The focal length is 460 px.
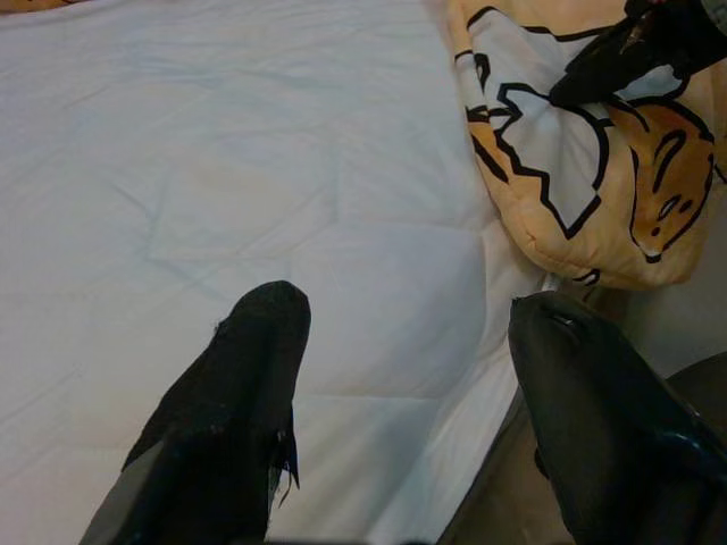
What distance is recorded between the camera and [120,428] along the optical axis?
23.6 cm

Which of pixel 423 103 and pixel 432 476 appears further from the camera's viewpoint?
pixel 423 103

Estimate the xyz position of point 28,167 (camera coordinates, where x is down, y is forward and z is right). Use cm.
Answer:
(-8.5, 35.9, -26.3)

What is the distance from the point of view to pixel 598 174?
312mm

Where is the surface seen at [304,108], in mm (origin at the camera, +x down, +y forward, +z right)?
(-126, 347, -46)

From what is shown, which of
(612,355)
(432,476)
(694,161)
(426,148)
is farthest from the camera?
(694,161)

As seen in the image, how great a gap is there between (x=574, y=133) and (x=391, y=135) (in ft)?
0.41

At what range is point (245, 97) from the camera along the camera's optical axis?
1.196 feet

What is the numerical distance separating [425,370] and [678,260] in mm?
293

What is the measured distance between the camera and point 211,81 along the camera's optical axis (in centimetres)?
38.3

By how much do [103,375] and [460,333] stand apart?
20.6cm

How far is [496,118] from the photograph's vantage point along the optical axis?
12.29 inches

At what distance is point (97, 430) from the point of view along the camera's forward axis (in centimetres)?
23.6

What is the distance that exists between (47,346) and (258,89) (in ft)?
0.78

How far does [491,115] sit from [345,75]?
0.401 ft

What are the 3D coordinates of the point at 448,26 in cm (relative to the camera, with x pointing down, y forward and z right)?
(-20.6, 37.9, 6.8)

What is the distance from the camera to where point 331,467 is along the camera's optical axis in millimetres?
234

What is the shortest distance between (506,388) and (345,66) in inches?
10.75

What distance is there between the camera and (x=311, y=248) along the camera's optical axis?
284 millimetres

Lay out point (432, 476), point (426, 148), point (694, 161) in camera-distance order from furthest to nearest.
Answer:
1. point (694, 161)
2. point (426, 148)
3. point (432, 476)

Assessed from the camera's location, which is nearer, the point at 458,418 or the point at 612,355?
the point at 612,355

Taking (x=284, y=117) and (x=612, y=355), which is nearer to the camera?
(x=612, y=355)

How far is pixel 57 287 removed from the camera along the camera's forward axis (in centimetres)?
28.8
